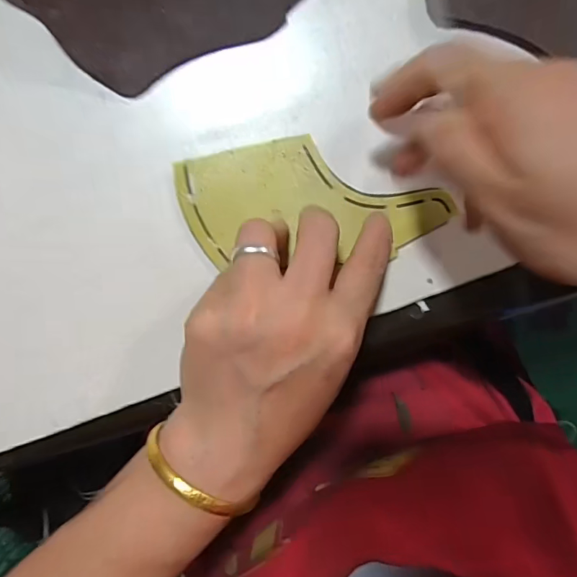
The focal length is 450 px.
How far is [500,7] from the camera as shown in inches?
9.69

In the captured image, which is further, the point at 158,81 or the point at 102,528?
the point at 158,81

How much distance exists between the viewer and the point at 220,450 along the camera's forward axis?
0.673 ft

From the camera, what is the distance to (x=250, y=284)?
0.650 ft

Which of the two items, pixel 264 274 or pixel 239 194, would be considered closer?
pixel 264 274

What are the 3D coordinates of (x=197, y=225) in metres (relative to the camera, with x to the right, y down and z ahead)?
(-0.052, -0.035, 0.259)

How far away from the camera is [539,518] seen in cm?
16.5

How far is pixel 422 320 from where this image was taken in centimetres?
27.1

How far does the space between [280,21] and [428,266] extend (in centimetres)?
15.9

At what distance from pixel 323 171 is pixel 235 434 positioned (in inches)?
5.83

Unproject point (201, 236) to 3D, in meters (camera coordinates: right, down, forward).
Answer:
(-0.050, -0.029, 0.260)

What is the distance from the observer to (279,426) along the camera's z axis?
0.675 ft

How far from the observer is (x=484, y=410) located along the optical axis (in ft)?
1.151

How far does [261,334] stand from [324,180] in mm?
107

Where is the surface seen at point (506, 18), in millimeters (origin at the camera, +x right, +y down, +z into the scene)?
(117, -144, 246)

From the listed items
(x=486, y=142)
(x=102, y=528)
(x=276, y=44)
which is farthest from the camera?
(x=276, y=44)

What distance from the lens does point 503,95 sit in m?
0.163

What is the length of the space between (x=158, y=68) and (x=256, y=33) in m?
0.057

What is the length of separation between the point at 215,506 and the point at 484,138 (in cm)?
19.3

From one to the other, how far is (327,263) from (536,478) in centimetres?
12.4

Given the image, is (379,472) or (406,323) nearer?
(379,472)

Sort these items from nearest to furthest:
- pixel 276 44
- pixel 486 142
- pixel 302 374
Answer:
pixel 486 142 → pixel 302 374 → pixel 276 44

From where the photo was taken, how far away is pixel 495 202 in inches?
6.61
